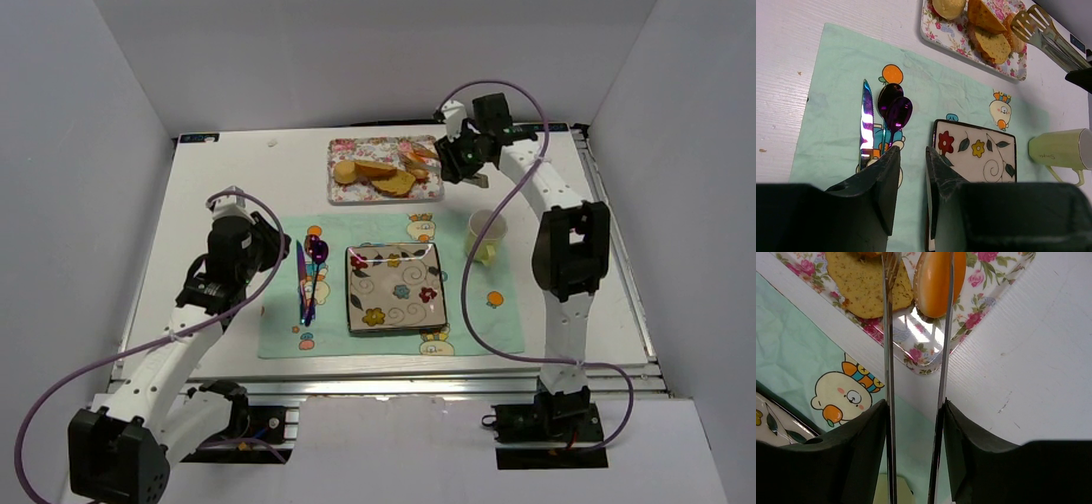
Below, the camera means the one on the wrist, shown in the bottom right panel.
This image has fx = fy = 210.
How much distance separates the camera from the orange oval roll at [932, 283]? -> Depth: 20.2 cm.
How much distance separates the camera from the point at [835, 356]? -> Depth: 25.3 cm.
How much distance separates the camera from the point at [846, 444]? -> Depth: 7.1 cm.
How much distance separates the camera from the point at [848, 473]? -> Depth: 7.0 cm.
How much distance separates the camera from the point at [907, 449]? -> Depth: 27.2 cm.
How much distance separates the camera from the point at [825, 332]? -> Depth: 24.9 cm.
